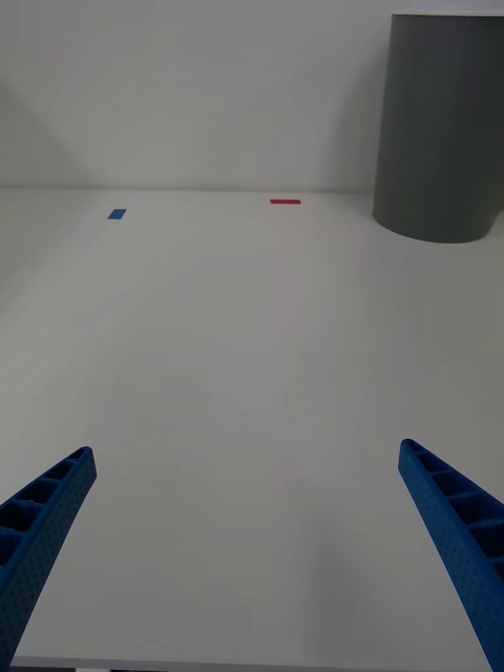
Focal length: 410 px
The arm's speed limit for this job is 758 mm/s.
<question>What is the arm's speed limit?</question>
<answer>The arm's speed limit is 758 mm/s.</answer>
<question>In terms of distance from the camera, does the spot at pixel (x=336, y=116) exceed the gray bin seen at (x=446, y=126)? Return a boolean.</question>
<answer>true</answer>
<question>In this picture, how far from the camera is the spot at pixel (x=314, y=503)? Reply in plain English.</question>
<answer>9.2 inches.</answer>
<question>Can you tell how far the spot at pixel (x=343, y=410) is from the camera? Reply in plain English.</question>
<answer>Estimated at 11.5 inches.</answer>
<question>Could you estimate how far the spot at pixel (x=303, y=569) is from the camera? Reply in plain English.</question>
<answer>Roughly 8.1 inches.</answer>
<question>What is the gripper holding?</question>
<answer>Nothing, it's empty.</answer>
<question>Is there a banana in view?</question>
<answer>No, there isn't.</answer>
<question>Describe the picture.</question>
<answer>Two blue gripper fingers reach over a mostly empty white surface with a gray cylindrical container at the back right and small blue and red marks near the back wall.</answer>
